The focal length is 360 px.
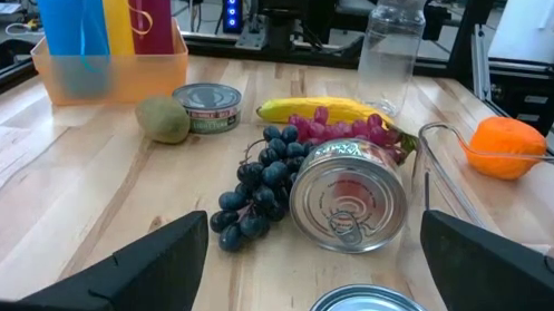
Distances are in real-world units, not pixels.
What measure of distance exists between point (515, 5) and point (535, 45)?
0.35m

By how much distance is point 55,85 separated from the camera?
45.2 cm

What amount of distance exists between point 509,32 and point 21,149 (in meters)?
3.44

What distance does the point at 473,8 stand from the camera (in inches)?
27.77

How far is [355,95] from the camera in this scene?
1.931ft

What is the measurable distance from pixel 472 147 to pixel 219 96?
0.31m

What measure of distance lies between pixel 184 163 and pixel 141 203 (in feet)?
0.24

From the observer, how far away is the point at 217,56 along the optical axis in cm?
70.7

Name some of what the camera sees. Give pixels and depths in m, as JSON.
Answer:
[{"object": "grapes", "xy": [258, 184], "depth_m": 0.299}]

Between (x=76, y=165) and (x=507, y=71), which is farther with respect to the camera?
(x=507, y=71)

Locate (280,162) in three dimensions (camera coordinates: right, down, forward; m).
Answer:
(0.003, 0.006, 0.306)

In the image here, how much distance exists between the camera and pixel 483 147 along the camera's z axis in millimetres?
399

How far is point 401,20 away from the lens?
46.4cm

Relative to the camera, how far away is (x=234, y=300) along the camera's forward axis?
23.7cm

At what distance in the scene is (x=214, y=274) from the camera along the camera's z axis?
0.25 m

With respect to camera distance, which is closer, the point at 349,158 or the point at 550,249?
the point at 349,158

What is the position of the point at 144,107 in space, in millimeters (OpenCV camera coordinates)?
(-144, -52, 394)

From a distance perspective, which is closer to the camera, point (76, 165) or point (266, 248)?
point (266, 248)
